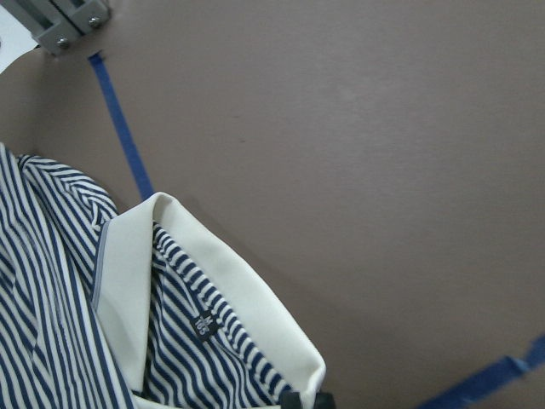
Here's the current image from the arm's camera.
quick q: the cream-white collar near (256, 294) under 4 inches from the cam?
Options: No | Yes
No
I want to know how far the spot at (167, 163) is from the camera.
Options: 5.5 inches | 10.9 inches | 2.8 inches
10.9 inches
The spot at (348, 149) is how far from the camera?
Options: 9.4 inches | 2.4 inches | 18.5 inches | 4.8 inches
9.4 inches
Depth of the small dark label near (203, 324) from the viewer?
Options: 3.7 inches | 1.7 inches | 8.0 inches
8.0 inches
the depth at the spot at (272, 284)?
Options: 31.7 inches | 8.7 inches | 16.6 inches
8.7 inches
